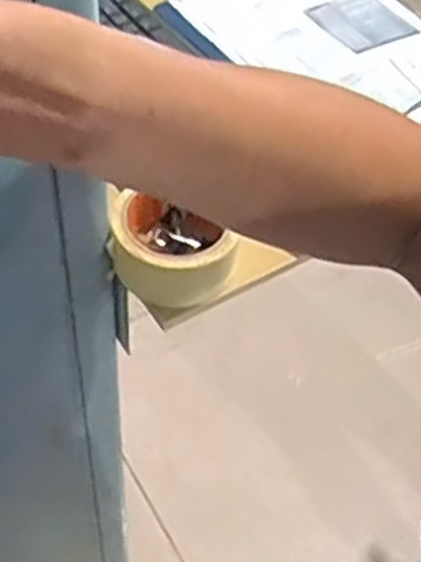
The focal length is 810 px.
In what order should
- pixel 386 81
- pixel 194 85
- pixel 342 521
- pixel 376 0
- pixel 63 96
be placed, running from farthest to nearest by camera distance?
pixel 342 521
pixel 376 0
pixel 386 81
pixel 194 85
pixel 63 96

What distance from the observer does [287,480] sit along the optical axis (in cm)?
166.1

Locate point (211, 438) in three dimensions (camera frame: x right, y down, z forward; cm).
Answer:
(0.1, 30.9, 165.8)

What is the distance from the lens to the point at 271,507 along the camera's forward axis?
1628 mm

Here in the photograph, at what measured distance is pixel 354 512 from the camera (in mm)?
1644

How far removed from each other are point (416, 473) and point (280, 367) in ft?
1.079

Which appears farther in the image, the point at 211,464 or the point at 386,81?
the point at 211,464

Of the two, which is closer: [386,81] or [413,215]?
[413,215]

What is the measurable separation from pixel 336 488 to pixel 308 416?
147mm

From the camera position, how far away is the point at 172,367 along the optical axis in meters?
1.663

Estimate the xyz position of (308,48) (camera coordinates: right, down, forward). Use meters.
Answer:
(0.100, -0.238, 0.815)

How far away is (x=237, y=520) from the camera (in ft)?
5.306

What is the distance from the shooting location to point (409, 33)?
0.822 m

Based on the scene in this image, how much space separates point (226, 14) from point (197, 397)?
982mm

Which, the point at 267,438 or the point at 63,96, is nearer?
the point at 63,96

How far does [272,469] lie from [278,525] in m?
0.104

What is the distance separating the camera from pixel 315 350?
5.550ft

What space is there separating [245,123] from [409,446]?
4.674 feet

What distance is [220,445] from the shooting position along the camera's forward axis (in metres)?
1.659

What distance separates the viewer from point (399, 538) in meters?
1.615

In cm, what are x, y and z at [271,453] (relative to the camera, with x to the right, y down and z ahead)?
(12.1, 34.0, 167.3)

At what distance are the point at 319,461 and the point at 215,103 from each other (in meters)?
1.420

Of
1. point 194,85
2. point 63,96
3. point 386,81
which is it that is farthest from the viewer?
point 386,81
